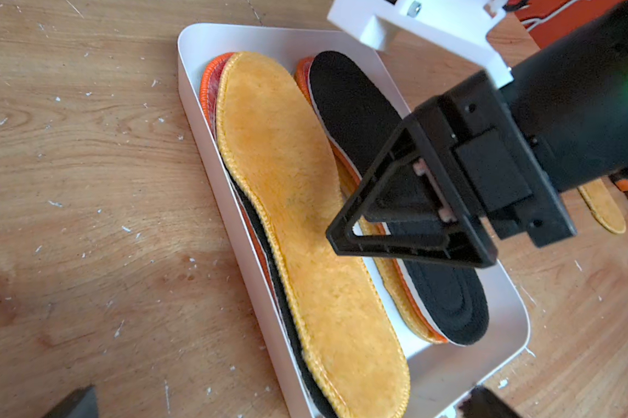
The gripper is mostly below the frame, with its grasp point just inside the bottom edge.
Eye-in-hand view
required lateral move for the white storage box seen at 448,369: right
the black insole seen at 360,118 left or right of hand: right
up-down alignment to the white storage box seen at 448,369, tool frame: down 117 millimetres
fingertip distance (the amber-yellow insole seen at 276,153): 162 millimetres
